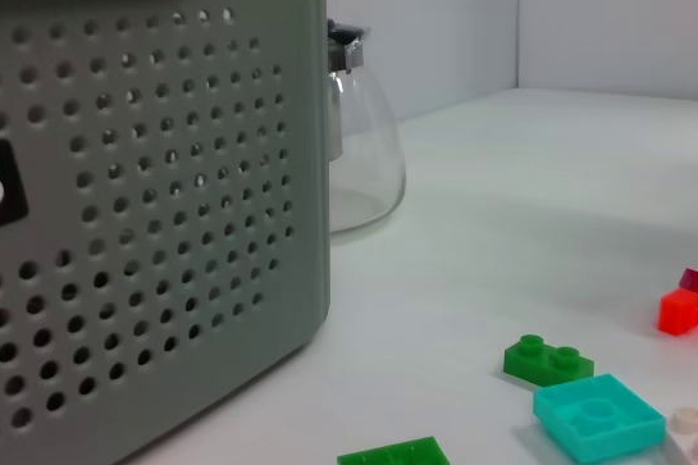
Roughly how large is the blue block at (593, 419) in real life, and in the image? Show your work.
True span ≈ 3.5 cm
Opposite edges: (548, 430), (651, 407)
Span in pixels = √((651 − 548)² + (430 − 407)²) = 106 px
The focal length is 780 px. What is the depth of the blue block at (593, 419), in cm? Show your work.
Depth = focal length × true span ÷ span in pixels = 780 × 3.5 ÷ 106 = 25.8 cm
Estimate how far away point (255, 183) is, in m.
0.275
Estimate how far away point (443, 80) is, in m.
0.816
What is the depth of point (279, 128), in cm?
28.5
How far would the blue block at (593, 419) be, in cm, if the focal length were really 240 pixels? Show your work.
Depth = focal length × true span ÷ span in pixels = 240 × 3.5 ÷ 106 = 7.9 cm
